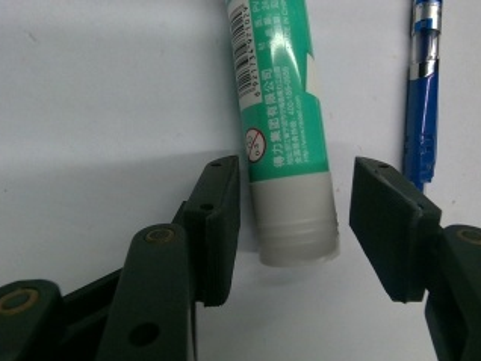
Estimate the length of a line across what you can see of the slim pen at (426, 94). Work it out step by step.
True size ≈ 1.2 cm
Edge pixels: (408, 93), (438, 95)
Size in the image = √((438 - 408)² + (95 - 93)²) = 30 px
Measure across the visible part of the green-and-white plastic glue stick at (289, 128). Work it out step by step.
True size ≈ 2.3 cm
Edge pixels: (244, 135), (321, 124)
Size in the image = √((321 - 244)² + (135 - 124)²) = 78 px
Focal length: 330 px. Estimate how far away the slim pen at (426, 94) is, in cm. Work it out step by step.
Distance from the camera = focal length × true size / size in the image = 330 × 1.2 / 30 = 13.2 cm
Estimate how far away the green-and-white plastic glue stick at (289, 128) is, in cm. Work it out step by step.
Distance from the camera = focal length × true size / size in the image = 330 × 2.3 / 78 = 9.7 cm
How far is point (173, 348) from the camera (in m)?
0.04
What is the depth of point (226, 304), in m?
0.11
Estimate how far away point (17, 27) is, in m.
0.09
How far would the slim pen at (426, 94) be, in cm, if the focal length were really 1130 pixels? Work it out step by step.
Distance from the camera = focal length × true size / size in the image = 1130 × 1.2 / 30 = 45.2 cm
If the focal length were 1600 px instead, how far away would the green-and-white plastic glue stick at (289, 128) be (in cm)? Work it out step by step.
Distance from the camera = focal length × true size / size in the image = 1600 × 2.3 / 78 = 47.2 cm
